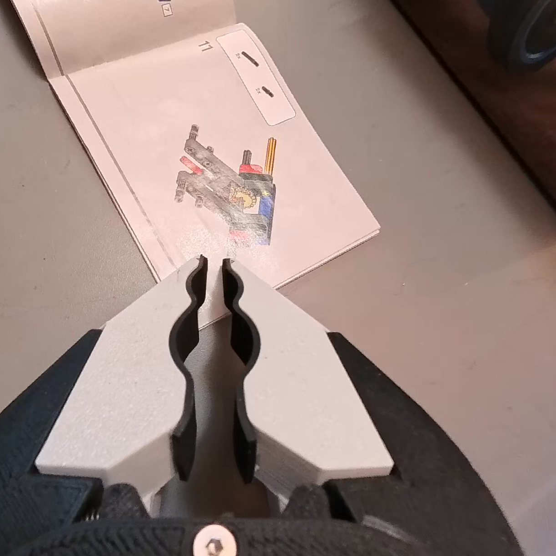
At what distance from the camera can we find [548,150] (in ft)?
0.692

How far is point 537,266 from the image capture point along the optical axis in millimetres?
207

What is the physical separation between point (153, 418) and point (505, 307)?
179mm

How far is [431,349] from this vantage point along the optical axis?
6.85 inches

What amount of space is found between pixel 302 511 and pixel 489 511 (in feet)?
0.098

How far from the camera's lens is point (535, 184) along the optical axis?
225 millimetres

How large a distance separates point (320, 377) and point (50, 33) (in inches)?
7.21

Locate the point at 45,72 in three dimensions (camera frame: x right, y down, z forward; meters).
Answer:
(-0.108, -0.094, 0.155)

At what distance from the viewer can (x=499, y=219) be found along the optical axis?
0.690 feet

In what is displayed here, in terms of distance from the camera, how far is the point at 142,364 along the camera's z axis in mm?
79

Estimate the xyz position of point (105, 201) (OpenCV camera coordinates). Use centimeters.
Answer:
(-7.6, -3.3, 14.9)

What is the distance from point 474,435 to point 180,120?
18.9 centimetres

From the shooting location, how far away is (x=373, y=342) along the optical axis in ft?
0.546

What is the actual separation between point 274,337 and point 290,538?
0.048m

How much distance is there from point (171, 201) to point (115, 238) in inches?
1.17

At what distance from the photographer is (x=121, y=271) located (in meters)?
0.142

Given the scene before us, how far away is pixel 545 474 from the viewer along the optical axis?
171mm

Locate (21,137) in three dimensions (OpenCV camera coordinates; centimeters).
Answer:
(-11.4, -6.1, 14.6)
